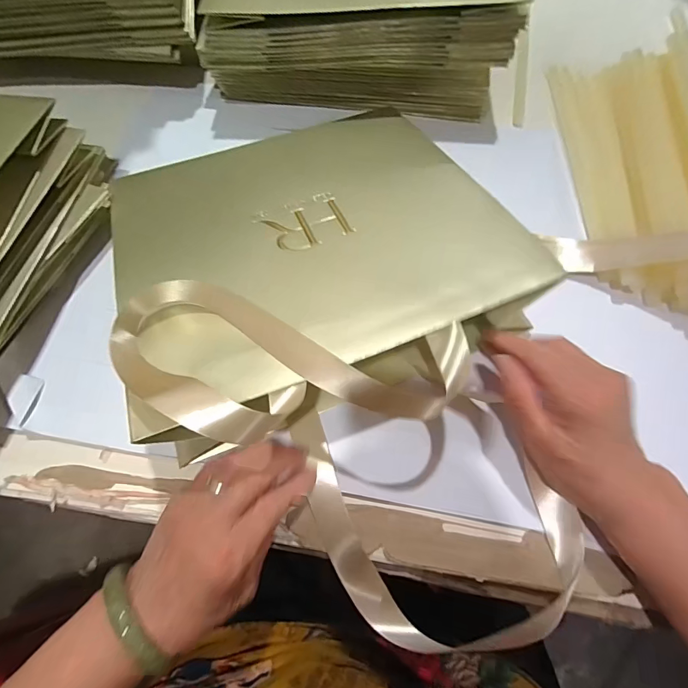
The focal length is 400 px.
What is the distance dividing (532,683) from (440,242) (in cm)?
39.1

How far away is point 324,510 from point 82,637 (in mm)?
156

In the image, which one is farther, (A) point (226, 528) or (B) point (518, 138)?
(B) point (518, 138)

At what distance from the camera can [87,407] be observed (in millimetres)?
337

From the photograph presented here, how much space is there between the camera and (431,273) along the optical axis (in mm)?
297

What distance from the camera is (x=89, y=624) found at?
233mm

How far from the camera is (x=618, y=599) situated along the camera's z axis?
0.872 feet

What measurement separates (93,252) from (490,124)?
43.8 cm

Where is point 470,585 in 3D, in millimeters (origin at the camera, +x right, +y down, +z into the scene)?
(87, 166, 274)

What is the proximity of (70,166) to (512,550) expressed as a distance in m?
0.471

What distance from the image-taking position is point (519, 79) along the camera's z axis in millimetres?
478

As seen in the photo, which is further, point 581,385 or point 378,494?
point 378,494

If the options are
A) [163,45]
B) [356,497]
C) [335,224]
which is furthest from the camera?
[163,45]

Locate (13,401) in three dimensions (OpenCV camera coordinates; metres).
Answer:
(-0.255, 0.044, 0.306)

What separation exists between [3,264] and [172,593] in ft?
0.875

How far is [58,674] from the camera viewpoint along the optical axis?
0.220 m

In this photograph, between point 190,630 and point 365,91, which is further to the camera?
point 365,91

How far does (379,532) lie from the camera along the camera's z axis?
280mm

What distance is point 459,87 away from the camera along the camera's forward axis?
42.3 centimetres

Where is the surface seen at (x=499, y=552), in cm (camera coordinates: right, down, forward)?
(10.7, 14.4, 27.4)

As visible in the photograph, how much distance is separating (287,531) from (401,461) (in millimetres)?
96

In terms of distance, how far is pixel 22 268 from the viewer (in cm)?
31.5

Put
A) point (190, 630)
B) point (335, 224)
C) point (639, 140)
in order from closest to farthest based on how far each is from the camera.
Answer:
point (190, 630), point (335, 224), point (639, 140)
